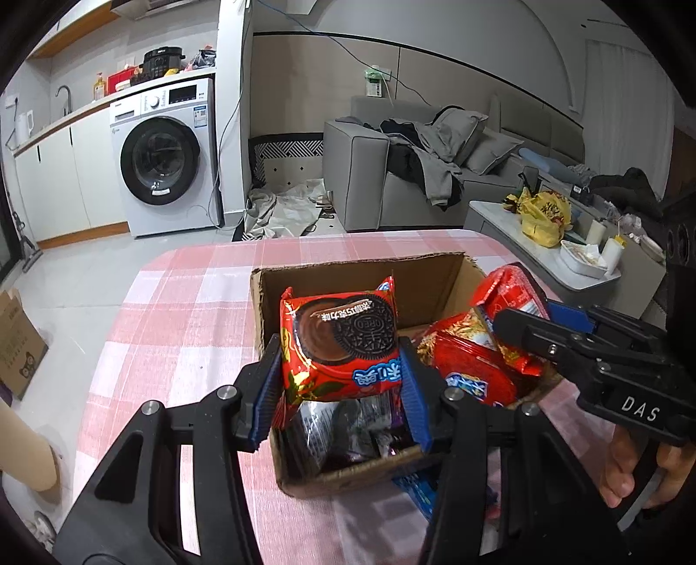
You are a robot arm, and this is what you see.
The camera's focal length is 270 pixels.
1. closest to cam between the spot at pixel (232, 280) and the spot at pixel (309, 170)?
The spot at pixel (232, 280).
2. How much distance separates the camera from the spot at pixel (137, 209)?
1.51 metres.
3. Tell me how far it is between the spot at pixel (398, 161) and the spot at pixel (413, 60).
1.21 metres.
